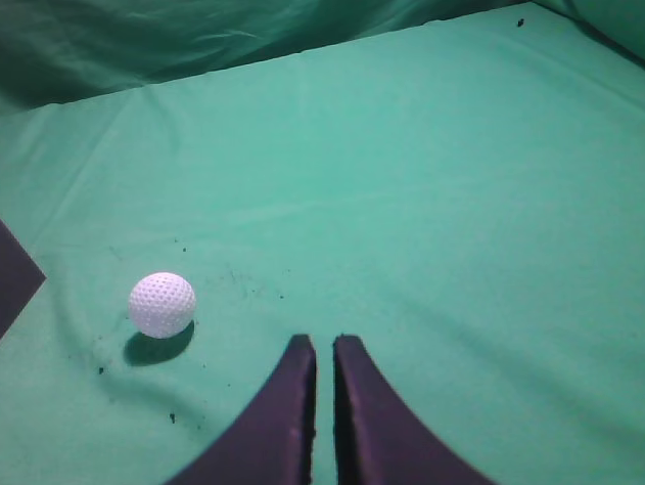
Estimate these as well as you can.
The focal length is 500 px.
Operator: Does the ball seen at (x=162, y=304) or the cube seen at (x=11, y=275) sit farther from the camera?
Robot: the cube
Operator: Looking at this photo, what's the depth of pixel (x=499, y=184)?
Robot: 35.3 cm
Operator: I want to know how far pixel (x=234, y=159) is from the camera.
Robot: 46.4 cm
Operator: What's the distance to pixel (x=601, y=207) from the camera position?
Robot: 31.6 cm
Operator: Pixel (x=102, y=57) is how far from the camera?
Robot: 66.5 cm
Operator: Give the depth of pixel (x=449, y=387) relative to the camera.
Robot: 24.6 cm
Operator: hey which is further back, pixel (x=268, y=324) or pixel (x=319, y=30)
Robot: pixel (x=319, y=30)
